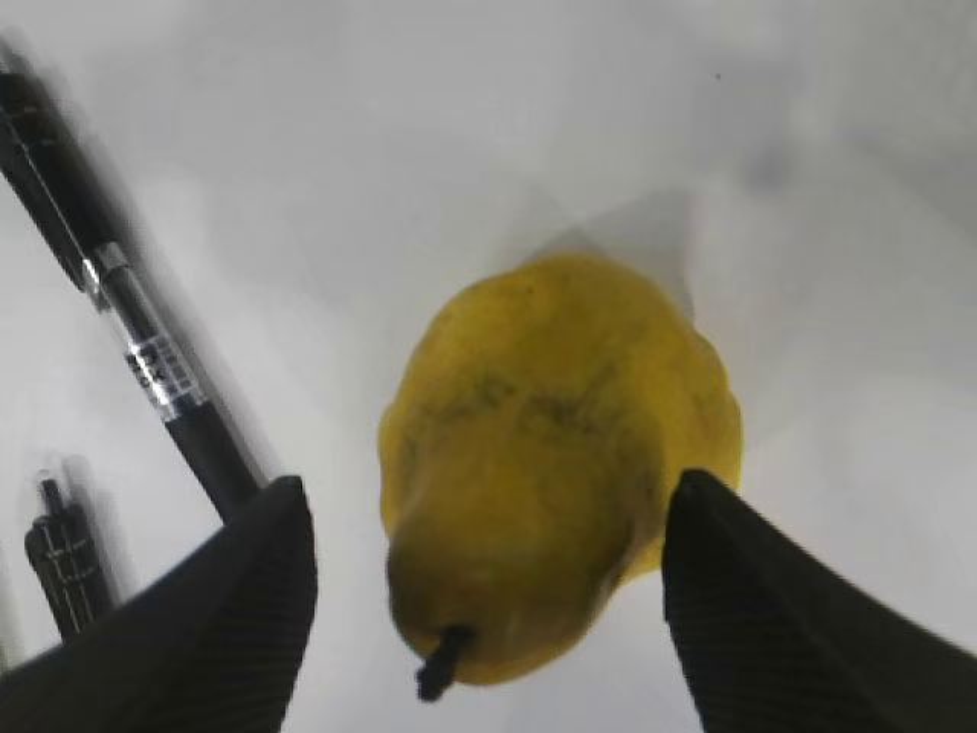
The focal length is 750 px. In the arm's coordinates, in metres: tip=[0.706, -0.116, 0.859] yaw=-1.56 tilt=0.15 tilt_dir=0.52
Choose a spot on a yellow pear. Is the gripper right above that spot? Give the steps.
Yellow pear: pixel (557, 443)
Going straight down, the gripper lands at: (484, 494)
Offset right in the image ≈ 0.011 m
Offset up in the image ≈ 0.010 m
Image right, in the arm's axes = (cos(yaw), sin(yaw)) = (cos(-1.56), sin(-1.56)) = (0.011, -1.000)
Image up, in the arm's axes = (-sin(yaw), cos(yaw)) = (1.000, 0.011)
Move = offset right × image right + offset up × image up = 0.011 × (0.011, -1.000) + 0.010 × (1.000, 0.011) = (0.010, -0.011) m
New position = tip + move = (0.706, -0.116) + (0.010, -0.011) = (0.716, -0.127) m
Length of the move = √(0.010² + (-0.011)²) = 0.015 m
Lined up (within 0.02 m)? 0.015 < 0.02, so yes
